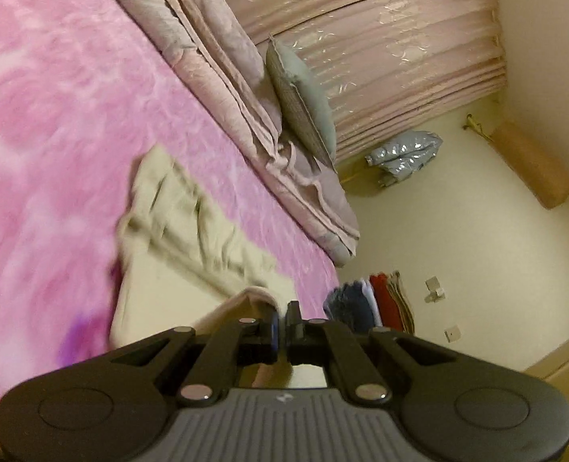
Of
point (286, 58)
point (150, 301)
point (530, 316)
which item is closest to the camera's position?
point (150, 301)

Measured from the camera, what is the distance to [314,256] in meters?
1.09

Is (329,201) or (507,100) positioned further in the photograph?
(507,100)

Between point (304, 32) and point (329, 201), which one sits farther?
point (304, 32)

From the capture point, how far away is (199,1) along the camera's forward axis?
1.727 ft

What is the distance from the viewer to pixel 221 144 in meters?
0.71

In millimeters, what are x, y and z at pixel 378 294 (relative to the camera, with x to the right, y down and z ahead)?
(307, 205, 920)

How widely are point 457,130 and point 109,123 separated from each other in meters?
2.89

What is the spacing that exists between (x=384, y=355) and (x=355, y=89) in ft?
7.38

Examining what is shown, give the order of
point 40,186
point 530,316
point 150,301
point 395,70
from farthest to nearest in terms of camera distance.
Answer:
point 395,70 → point 530,316 → point 150,301 → point 40,186

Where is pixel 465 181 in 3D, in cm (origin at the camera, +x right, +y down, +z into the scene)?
(150.7, -42.4, 213.8)

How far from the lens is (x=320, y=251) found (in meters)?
1.22

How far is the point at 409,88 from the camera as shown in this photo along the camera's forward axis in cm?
205.3

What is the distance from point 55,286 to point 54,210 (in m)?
0.07

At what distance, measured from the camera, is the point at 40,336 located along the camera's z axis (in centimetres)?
14.7

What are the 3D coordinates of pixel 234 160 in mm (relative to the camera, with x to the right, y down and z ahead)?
(-129, -180, 744)

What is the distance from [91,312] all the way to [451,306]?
2102 millimetres

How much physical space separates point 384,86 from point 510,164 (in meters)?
1.31

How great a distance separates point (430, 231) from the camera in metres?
2.10

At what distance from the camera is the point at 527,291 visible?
154.7 centimetres

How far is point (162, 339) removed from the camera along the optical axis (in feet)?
0.28

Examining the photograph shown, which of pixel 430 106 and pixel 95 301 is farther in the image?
pixel 430 106

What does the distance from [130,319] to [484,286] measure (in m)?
2.17
